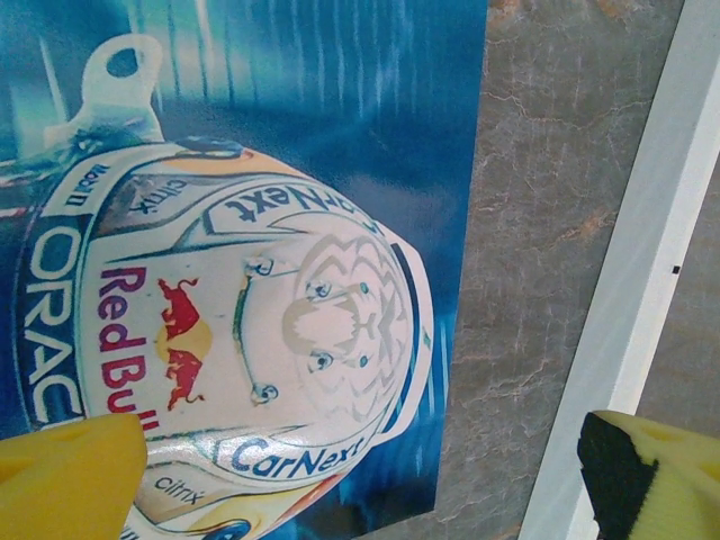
Identify whichever of the spot at (361, 100) and the spot at (590, 96) lies farther from the camera. Use a full sentence. Of the spot at (361, 100) and the spot at (590, 96), the camera is farther from the spot at (590, 96).
Checking: how far is the spot at (104, 204) from my camera right now in cm? Use a full sentence. Measured from the camera, the spot at (104, 204) is 11.6 cm away.
please estimate depth for the spot at (200, 172)
I need it in cm. Use a full sentence. The spot at (200, 172) has a depth from the camera of 12.7 cm.
For the spot at (96, 127) and the spot at (614, 109), whose distance to the camera is larger? Use a full sentence. Between the spot at (614, 109) and the spot at (96, 127), the one that lies farther from the camera is the spot at (614, 109).
how far away is the spot at (478, 399) from the camera in this shot
I need it in cm. Use a full sentence. The spot at (478, 399) has a depth from the camera of 20.6 cm.
What's the as-the-crow-flies distance from the spot at (614, 109) to the spot at (96, 127) in cm? Use a full sentence. The straight-line distance between the spot at (614, 109) and the spot at (96, 127) is 22.2 cm.
